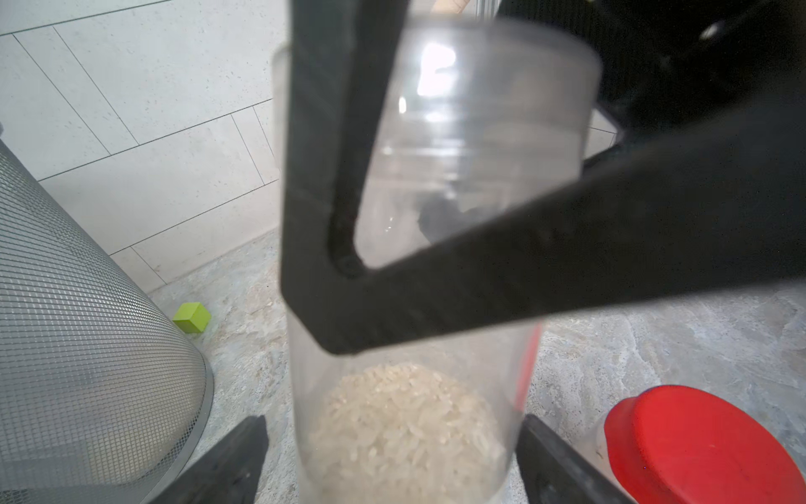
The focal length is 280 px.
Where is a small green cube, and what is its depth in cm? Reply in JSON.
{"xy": [192, 317], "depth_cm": 39.4}
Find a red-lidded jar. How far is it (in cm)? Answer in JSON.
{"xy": [697, 445], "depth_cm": 14.5}
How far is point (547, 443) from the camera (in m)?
0.076
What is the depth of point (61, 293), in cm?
18.6
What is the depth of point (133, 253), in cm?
47.1
